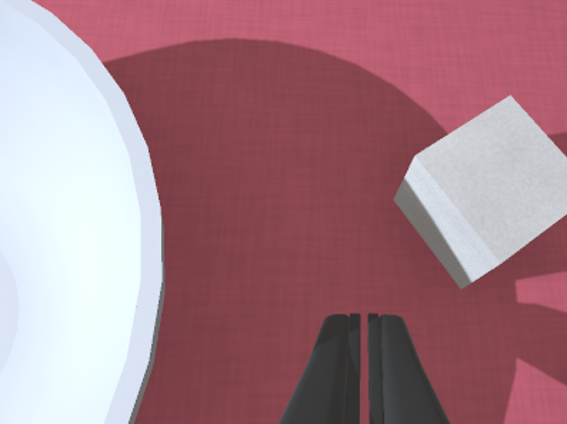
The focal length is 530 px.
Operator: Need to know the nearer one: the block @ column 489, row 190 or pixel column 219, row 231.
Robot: Comparing the block @ column 489, row 190 and pixel column 219, row 231, the smaller distance from the camera belongs to the block @ column 489, row 190.
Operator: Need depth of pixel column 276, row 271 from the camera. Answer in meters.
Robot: Along the camera's viewing axis, pixel column 276, row 271 is 0.124 m out.
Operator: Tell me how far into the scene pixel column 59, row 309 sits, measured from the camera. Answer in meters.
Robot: The distance from the camera to pixel column 59, row 309 is 0.119 m.
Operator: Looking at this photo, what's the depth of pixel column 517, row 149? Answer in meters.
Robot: By my estimate, pixel column 517, row 149 is 0.104 m from the camera.
